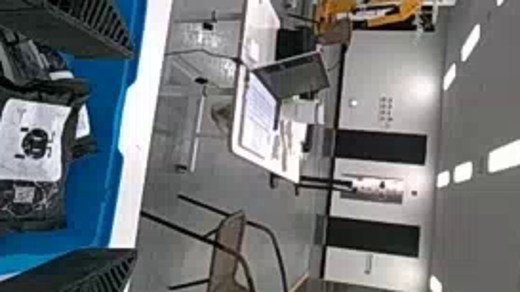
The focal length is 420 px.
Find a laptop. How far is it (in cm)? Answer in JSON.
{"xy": [292, 77], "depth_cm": 143.4}
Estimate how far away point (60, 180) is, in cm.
36.2
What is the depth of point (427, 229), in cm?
863.6
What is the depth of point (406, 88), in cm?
851.9
